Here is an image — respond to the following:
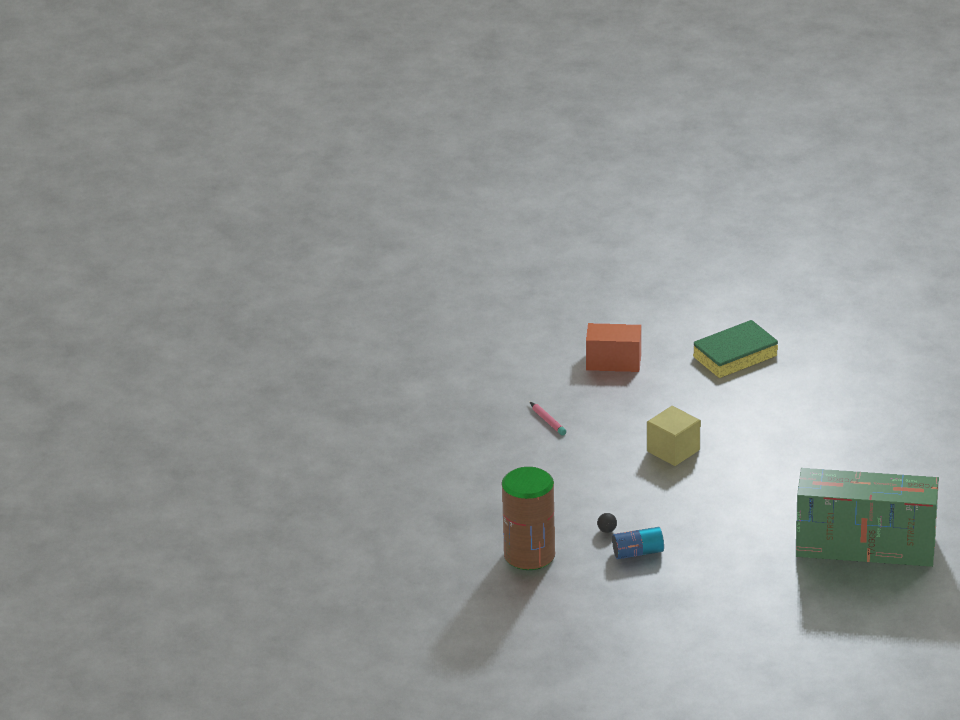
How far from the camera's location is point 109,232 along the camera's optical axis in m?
5.33

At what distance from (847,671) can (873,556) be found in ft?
0.73

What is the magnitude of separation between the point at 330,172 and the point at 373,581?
100.2 cm

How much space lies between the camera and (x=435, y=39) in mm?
5773

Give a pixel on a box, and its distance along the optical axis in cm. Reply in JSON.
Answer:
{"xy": [866, 517], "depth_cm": 459.0}

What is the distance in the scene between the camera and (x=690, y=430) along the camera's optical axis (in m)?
4.80

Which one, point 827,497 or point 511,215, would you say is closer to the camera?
point 827,497

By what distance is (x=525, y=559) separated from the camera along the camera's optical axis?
4621mm

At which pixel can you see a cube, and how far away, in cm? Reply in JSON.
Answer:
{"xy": [673, 435], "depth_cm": 478.4}

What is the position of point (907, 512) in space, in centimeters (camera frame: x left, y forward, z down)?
(-53.9, 457.6, 19.2)

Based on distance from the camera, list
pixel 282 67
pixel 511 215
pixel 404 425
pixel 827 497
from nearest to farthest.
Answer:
pixel 827 497 → pixel 404 425 → pixel 511 215 → pixel 282 67

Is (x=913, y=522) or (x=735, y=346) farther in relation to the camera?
(x=735, y=346)

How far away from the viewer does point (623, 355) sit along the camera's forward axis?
4981 millimetres

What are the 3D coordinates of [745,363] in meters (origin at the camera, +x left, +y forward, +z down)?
(-0.365, 4.988, 0.005)

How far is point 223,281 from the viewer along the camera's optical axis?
521.1 cm

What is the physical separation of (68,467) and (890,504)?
110.2 cm

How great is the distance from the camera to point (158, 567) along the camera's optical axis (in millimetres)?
4662

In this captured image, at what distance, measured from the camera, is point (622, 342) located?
496.9 centimetres

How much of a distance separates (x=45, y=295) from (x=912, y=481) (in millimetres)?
1333
